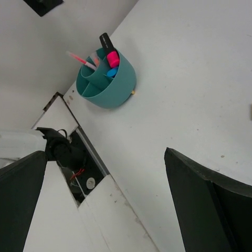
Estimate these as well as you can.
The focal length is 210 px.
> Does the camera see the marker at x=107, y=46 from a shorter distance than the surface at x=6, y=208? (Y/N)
N
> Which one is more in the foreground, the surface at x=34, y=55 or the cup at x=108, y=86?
the cup at x=108, y=86
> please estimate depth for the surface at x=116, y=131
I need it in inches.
21.5 inches
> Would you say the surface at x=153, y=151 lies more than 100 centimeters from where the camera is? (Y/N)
N
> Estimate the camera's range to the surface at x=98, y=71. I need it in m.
0.492 meters
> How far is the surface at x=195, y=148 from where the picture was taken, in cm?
41.7 centimeters
